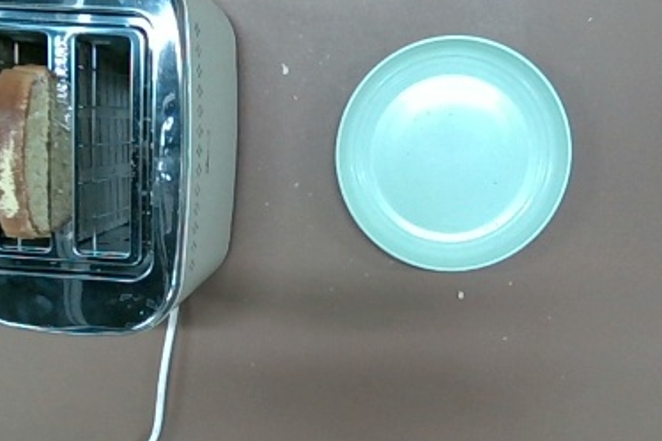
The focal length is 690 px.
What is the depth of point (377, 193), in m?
0.602
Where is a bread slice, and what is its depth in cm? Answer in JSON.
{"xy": [32, 195], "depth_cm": 40.3}
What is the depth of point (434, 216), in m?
0.606
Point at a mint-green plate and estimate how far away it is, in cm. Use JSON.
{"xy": [454, 133], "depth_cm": 59.4}
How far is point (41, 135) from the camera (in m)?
0.403
